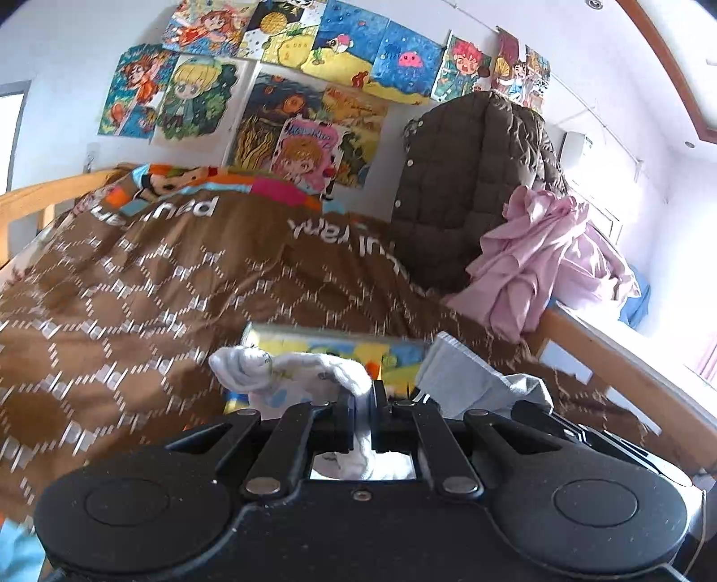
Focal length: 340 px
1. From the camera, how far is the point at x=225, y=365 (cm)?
15.5
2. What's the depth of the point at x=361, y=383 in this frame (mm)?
139
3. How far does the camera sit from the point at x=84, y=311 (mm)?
341
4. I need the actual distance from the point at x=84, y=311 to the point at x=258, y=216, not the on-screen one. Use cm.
48.8
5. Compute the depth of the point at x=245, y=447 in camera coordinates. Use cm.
7.8
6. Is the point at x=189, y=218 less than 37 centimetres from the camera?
nope
